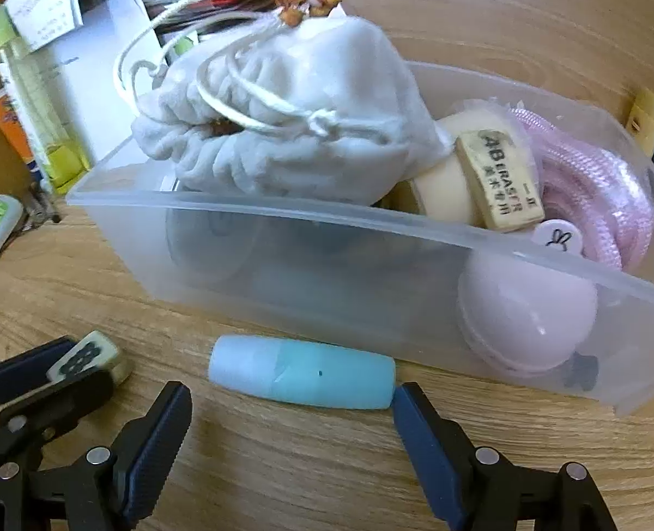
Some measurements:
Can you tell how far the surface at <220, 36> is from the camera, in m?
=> approximately 0.092 m
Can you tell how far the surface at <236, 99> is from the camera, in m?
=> approximately 0.067 m
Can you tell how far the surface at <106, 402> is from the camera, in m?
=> approximately 0.110 m
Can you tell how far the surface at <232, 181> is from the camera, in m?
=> approximately 0.078 m
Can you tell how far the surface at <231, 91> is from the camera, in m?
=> approximately 0.068 m
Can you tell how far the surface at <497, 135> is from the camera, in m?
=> approximately 0.115 m
